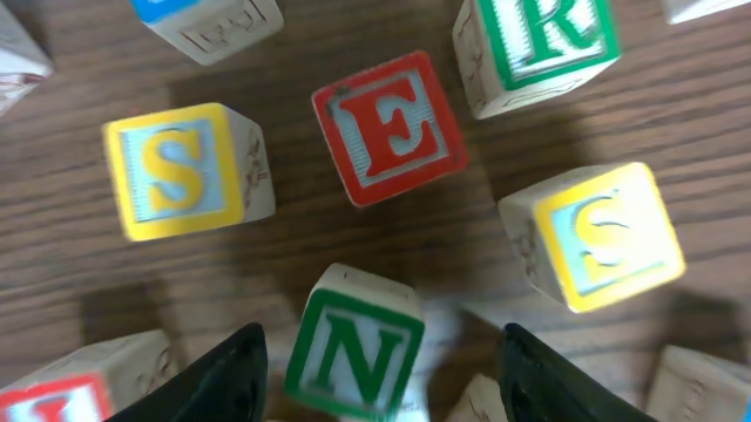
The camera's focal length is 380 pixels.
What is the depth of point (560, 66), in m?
0.090
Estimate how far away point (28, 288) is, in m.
0.125
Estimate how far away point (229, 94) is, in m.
0.121
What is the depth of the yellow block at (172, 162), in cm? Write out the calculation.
Real size ≈ 3.0 cm
Edges: (163, 111), (185, 233)
Size in pixels = √((185 - 163)² + (233 - 111)²) = 124 px
Depth = focal length · real size / size in pixels = 380 · 3.0 / 124 = 9.2 cm
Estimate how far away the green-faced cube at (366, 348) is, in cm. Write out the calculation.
Real size ≈ 2.8 cm
Edges: (301, 327), (412, 364)
Size in pixels = √((412 - 301)² + (364 - 327)²) = 117 px
Depth = focal length · real size / size in pixels = 380 · 2.8 / 117 = 9.1 cm
